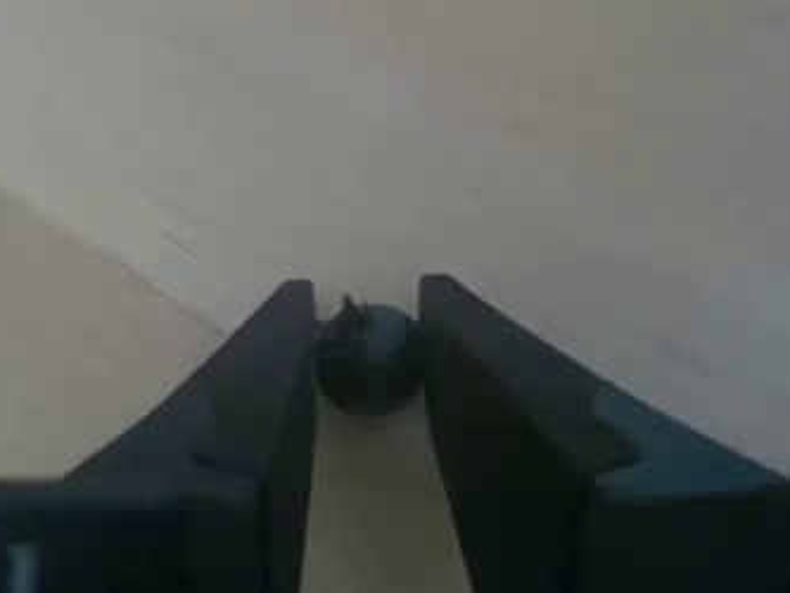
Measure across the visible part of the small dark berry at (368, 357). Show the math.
Physical size ≈ 1.4 cm
Edges: (368, 304), (368, 416)
Size in pixels = 416 - 304 = 112 px
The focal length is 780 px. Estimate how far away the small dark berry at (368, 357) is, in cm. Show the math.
Depth = focal length * physical size / size in pixels = 780 * 1.4 / 112 = 9.8 cm
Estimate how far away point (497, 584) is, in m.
0.08
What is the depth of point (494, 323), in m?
0.09
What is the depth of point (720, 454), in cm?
6.2
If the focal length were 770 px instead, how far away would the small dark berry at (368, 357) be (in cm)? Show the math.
Depth = focal length * physical size / size in pixels = 770 * 1.4 / 112 = 9.6 cm
